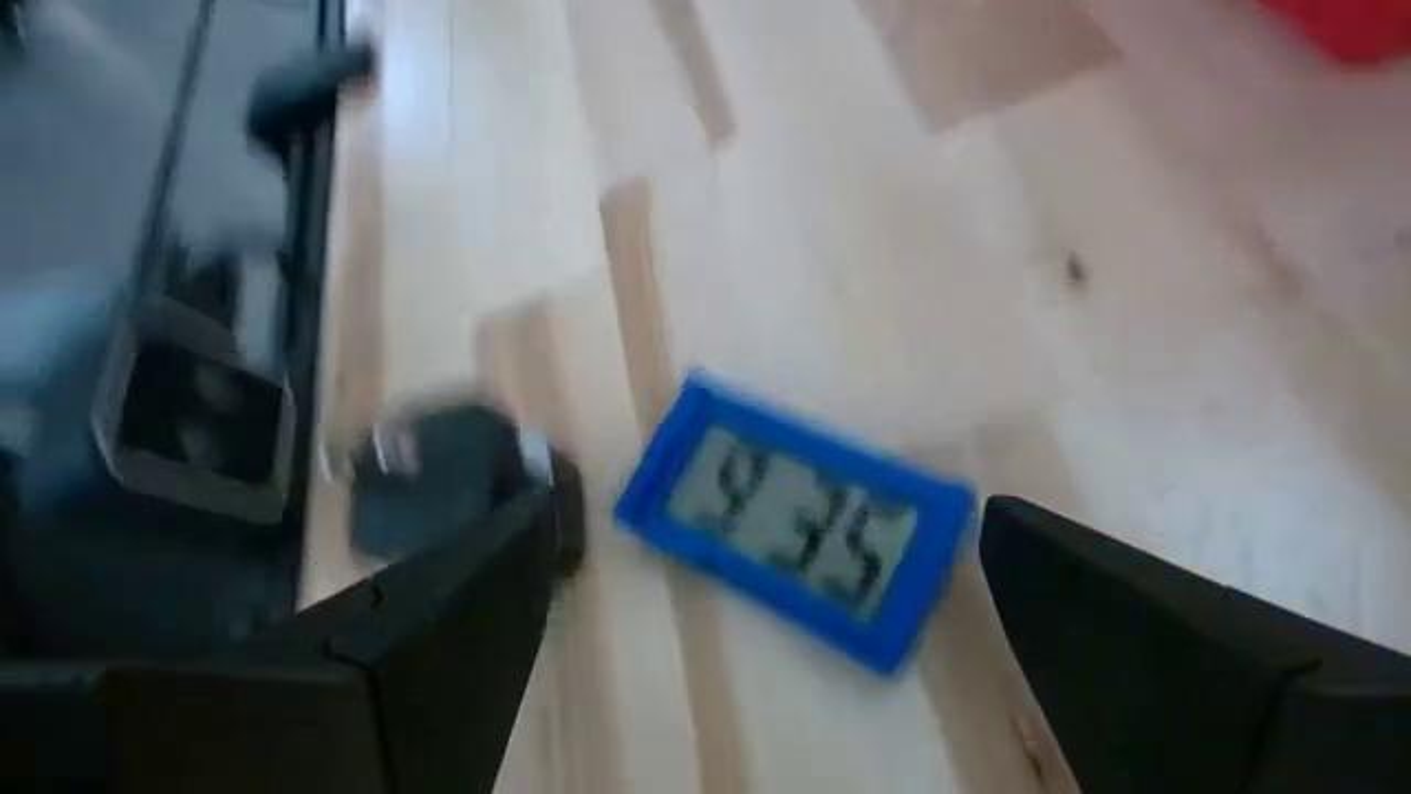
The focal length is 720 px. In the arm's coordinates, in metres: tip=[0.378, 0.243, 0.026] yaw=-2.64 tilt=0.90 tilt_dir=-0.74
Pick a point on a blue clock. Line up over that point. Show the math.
Blue clock: at (825, 528)
Spot straight below the gripper: (818, 562)
Offset right in the picture ≈ 0.002 m
Offset up in the picture ≈ 0.006 m
Picture right, in the arm's axes = (cos(yaw), sin(yaw)) = (cos(-2.64), sin(-2.64)) = (-0.877, -0.481)
Picture up, in the arm's axes = (-sin(yaw), cos(yaw)) = (0.481, -0.877)
Move = offset right · picture right + offset up · picture up = 0.002 · (-0.877, -0.481) + 0.006 · (0.481, -0.877) = (0.001, -0.006) m
New position = tip + move = (0.378, 0.243) + (0.001, -0.006) = (0.379, 0.237) m
Distance to move = √(0.001² + (-0.006)²) = 0.006 m
Lined up before moving (within 0.02 m)? 0.006 < 0.02, so yes
